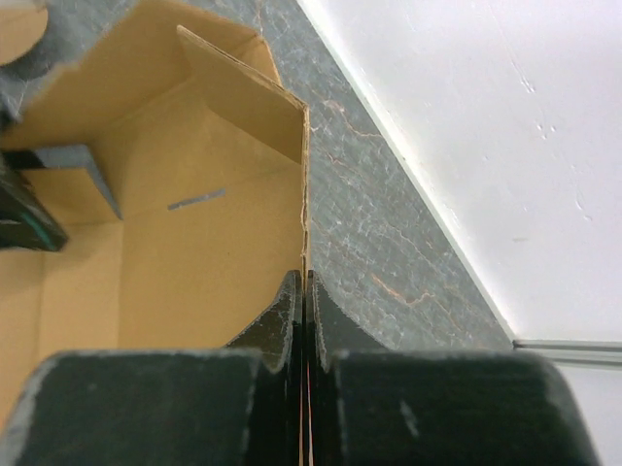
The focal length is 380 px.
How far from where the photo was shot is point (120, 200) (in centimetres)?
29.4

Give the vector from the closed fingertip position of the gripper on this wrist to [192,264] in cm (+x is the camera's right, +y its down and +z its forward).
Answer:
(-7.4, 0.2, 9.8)

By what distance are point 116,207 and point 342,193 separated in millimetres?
274

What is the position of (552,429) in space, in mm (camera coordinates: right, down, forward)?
(19, 15, 30)

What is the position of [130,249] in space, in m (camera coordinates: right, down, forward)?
(-0.139, 0.013, 0.295)

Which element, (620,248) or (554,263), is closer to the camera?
(620,248)

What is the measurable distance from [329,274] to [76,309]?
260 mm

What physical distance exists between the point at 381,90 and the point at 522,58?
18.7 cm

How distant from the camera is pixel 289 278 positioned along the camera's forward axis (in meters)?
0.136

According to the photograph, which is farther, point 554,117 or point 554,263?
point 554,263

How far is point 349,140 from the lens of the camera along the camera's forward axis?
1.689 ft

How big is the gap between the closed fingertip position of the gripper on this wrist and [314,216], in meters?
0.308

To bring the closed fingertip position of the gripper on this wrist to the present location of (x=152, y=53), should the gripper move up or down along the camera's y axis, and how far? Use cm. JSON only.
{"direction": "up", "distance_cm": 11.3}

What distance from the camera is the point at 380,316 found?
48.3 cm

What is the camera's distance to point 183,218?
25.5 centimetres

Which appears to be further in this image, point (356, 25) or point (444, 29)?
point (356, 25)

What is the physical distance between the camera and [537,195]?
1.656 ft

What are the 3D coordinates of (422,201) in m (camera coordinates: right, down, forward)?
(0.172, -0.049, 0.577)

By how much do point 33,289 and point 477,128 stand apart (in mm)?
516

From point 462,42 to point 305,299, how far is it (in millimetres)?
461

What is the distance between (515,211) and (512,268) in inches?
4.26

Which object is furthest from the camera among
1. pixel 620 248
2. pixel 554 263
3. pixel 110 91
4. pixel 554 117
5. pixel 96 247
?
pixel 554 263

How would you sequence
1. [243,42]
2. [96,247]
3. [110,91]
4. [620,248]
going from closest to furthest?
1. [243,42]
2. [110,91]
3. [96,247]
4. [620,248]

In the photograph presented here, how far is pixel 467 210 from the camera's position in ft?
1.912

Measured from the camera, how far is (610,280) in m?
0.509

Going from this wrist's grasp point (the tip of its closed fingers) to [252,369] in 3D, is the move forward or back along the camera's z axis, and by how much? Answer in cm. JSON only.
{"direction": "back", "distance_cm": 11.3}

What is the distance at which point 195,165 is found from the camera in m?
0.247
